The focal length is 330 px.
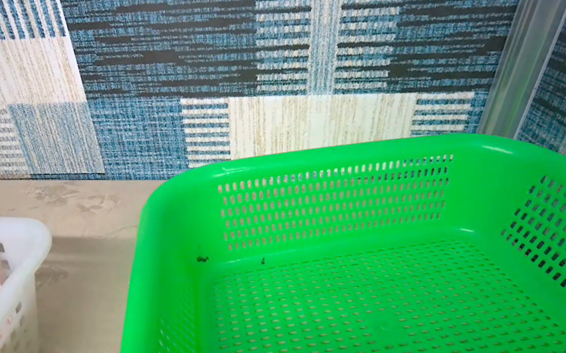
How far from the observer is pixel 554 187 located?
33.1 centimetres

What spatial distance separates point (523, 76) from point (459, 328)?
1.007ft

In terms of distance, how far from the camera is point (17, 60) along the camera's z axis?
1.423ft

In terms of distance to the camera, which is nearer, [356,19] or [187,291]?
[187,291]

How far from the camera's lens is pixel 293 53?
45.1 centimetres

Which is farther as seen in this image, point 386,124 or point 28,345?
point 386,124

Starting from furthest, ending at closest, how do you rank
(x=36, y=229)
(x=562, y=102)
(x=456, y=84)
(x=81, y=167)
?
(x=81, y=167)
(x=456, y=84)
(x=562, y=102)
(x=36, y=229)

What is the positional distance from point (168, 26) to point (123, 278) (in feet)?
0.990

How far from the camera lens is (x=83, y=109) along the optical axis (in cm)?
47.0

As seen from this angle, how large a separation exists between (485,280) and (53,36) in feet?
1.876

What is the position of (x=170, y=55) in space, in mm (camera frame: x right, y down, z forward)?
(-154, -153, 444)

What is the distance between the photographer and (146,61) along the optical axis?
1.462ft

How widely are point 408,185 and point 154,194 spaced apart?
0.254 metres

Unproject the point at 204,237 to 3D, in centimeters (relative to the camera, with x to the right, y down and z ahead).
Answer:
(-7.9, 5.7, 31.9)

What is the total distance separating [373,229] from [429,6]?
10.17 inches

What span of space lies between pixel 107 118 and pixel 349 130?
35.8 cm

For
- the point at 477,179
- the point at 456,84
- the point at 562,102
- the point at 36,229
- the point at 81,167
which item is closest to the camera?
the point at 36,229

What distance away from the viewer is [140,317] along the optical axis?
0.581 ft

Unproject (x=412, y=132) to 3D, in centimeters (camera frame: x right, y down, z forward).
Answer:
(17.6, -5.7, 50.4)

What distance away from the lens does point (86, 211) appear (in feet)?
1.349

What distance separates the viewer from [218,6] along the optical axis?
16.55 inches

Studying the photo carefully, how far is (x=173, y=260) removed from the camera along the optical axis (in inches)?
10.04
